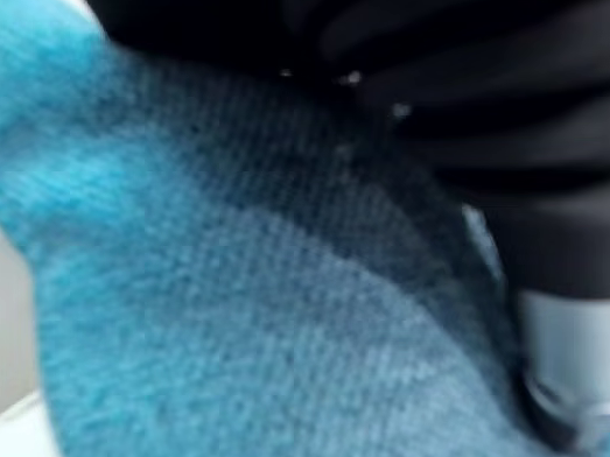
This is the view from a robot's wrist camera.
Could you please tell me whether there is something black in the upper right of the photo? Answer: Yes, there is.
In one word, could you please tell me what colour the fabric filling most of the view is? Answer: Blue
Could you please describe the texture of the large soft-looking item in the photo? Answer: It has a fine, ribbed, knit-like texture.
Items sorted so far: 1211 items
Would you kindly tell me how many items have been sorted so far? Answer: So far, 1211 items have been sorted.
What is the depth value of point [264, 234] in centimeters? Answer: About 6.7 centimeters
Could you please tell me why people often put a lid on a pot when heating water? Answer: A lid keeps the heat in, so the water boils faster.
Which of these two is further from the camera: the point at pixel [212, 331], point [35, 445]? Answer: Point [35, 445]
